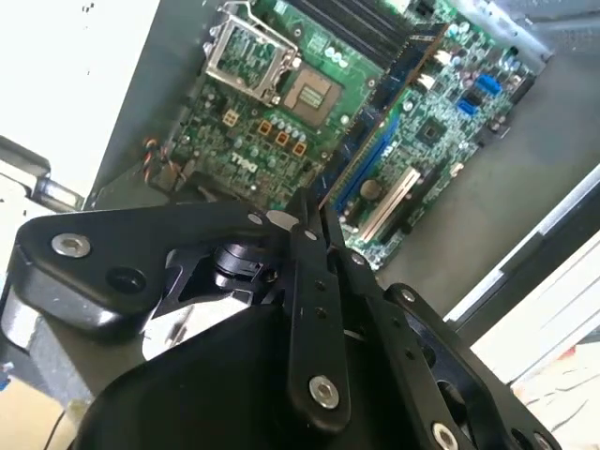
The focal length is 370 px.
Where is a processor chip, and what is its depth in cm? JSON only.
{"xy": [313, 94], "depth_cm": 32.6}
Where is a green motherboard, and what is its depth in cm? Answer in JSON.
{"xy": [259, 141], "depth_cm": 34.6}
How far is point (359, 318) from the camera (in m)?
0.095
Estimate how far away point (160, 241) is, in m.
0.086
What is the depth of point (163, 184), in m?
0.302
